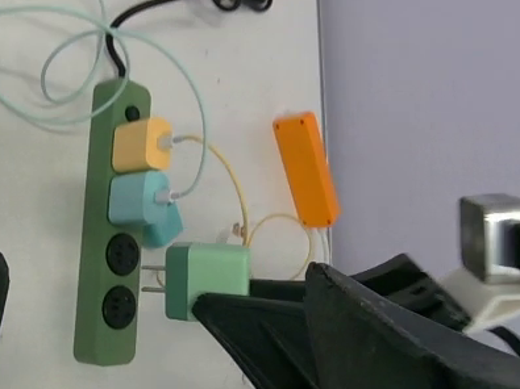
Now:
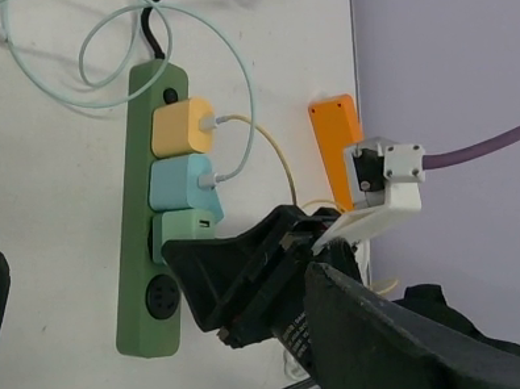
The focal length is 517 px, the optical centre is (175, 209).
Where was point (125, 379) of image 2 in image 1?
[82, 385]
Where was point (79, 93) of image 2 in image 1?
[42, 110]
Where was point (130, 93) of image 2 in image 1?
[93, 110]
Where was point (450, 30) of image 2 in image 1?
[412, 53]
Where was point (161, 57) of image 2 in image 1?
[123, 76]
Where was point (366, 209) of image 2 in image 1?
moved
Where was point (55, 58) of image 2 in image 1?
[19, 75]
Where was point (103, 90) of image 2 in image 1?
[66, 106]
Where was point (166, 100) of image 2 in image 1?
[128, 117]
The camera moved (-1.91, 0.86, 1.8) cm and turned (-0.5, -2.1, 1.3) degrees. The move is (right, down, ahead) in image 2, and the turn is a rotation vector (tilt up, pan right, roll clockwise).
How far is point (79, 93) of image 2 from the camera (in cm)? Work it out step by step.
Match in image 1: (42, 110)
Lens distortion: small
Without the rotation = (42, 110) rotated by (0.5, 2.1, -1.3) degrees = (60, 109)
Shift in x = 60 − 79 = -19 px
Pixels from centre = 60 − 175 = -115 px
Depth = (focal length × move right − pixels from centre × move ahead) / shift = (517 × (-1.91) − (-115) × 1.8) / (-19) = (-987.47 − (-207)) / (-19) = -780.47 / (-19) = 41.1 cm
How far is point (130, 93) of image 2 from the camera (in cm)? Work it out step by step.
Match in image 1: (93, 110)
Lens distortion: small
Without the rotation = (93, 110) rotated by (0.5, 2.1, -1.3) degrees = (110, 108)
Shift in x = 110 − 130 = -20 px
Pixels from centre = 110 − 175 = -65 px
Depth = (focal length × move right − pixels from centre × move ahead) / shift = (517 × (-1.91) − (-65) × 1.8) / (-20) = (-987.47 − (-117)) / (-20) = -870.47 / (-20) = 43.5 cm
